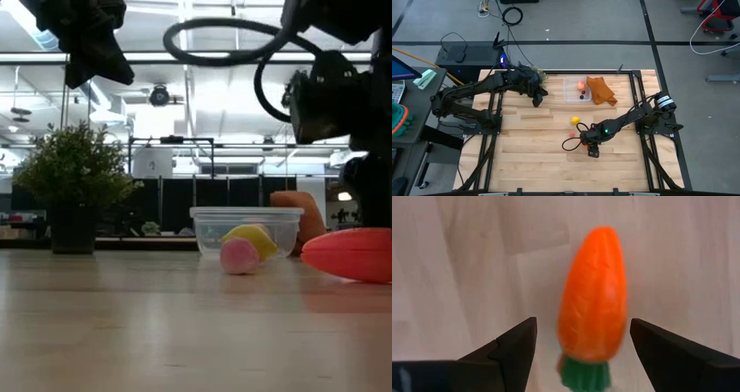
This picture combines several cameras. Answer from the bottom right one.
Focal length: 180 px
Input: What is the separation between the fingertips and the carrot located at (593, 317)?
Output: 2.0 cm.
